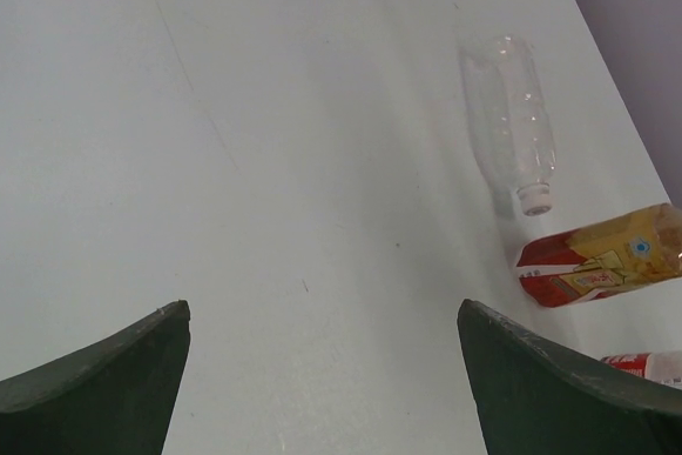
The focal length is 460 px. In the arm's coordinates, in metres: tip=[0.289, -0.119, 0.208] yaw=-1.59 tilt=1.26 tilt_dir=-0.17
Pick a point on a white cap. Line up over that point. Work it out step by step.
White cap: at (534, 196)
Where the gripper would land: (206, 366)
Error right in the image ≈ 0.313 m
Error up in the image ≈ 0.180 m
Image right, in the arm's axes = (cos(yaw), sin(yaw)) = (cos(-1.59), sin(-1.59)) = (-0.019, -1.000)
Image up, in the arm's axes = (-sin(yaw), cos(yaw)) = (1.000, -0.019)
Move = error right × image right + error up × image up = 0.313 × (-0.019, -1.000) + 0.180 × (1.000, -0.019) = (0.174, -0.316) m
Target = tip + move = (0.289, -0.119) + (0.174, -0.316) = (0.463, -0.435) m
Distance to move = √(0.174² + (-0.316)²) = 0.361 m
Already lined up (within 0.02 m)? 0.361 ≥ 0.02, so no
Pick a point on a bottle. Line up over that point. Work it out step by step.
Bottle: at (645, 247)
Where the gripper would land: (206, 366)
Error right in the image ≈ 0.332 m
Error up in the image ≈ 0.099 m
Image right, in the arm's axes = (cos(yaw), sin(yaw)) = (cos(-1.59), sin(-1.59)) = (-0.019, -1.000)
Image up, in the arm's axes = (-sin(yaw), cos(yaw)) = (1.000, -0.019)
Move = error right × image right + error up × image up = 0.332 × (-0.019, -1.000) + 0.099 × (1.000, -0.019) = (0.093, -0.334) m
Target = tip + move = (0.289, -0.119) + (0.093, -0.334) = (0.382, -0.453) m
Distance to move = √(0.093² + (-0.334)²) = 0.347 m
Already lined up (within 0.02 m)? 0.347 ≥ 0.02, so no
